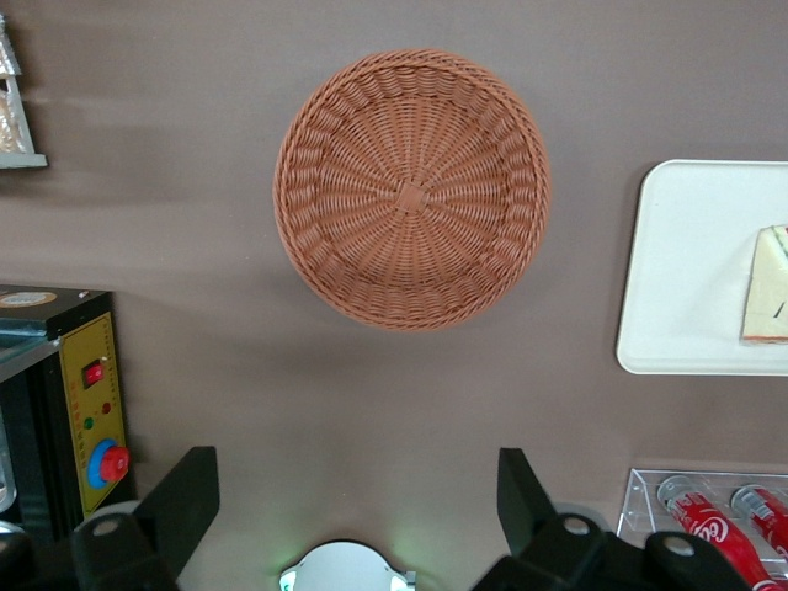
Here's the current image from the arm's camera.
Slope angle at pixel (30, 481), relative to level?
6°.
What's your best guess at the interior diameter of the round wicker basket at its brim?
27 cm.
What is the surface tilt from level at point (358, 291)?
53°.
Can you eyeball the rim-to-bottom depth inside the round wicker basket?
5 cm.
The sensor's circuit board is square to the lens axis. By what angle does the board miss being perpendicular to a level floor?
74°.
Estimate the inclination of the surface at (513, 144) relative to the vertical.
31°.
